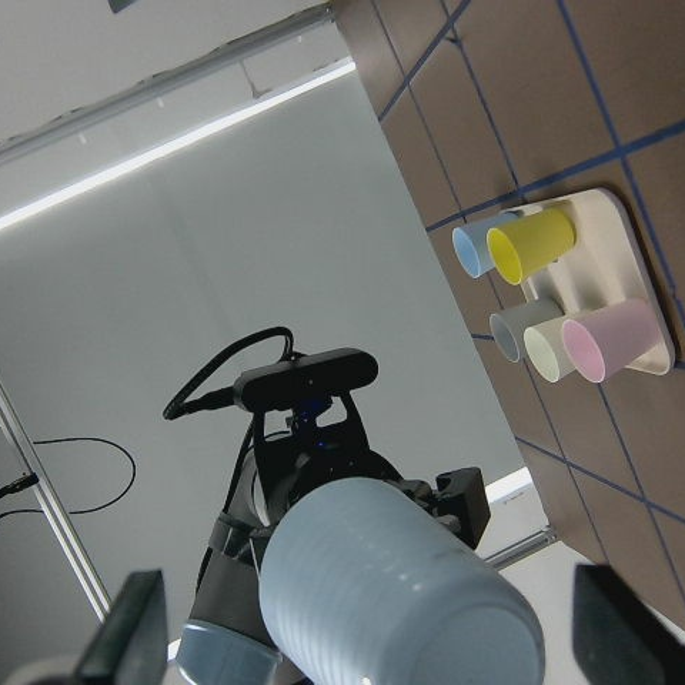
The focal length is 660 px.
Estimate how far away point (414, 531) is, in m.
0.246
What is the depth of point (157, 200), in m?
2.311
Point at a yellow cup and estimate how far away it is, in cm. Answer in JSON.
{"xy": [523, 246], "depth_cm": 81.1}
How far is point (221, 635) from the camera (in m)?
0.464
